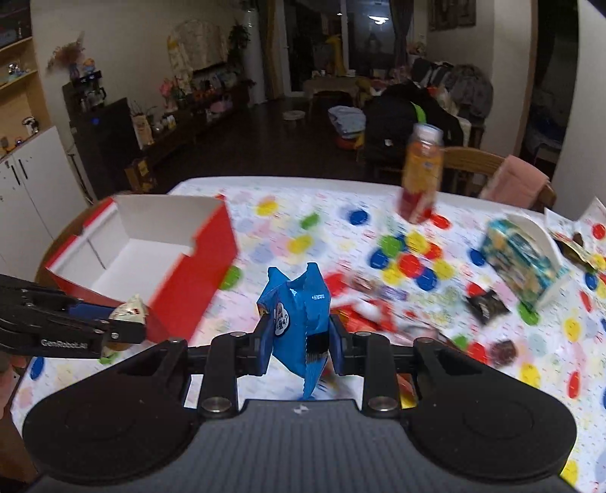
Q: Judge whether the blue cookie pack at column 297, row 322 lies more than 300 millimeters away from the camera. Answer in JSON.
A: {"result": false}
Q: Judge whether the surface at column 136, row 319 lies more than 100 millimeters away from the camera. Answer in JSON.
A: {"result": true}
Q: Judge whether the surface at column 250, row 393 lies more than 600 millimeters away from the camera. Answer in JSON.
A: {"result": false}
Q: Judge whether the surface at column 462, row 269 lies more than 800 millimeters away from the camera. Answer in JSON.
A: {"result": false}
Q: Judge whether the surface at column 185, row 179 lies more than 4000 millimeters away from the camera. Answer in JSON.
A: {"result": false}
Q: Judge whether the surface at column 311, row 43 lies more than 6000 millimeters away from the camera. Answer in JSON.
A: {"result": false}
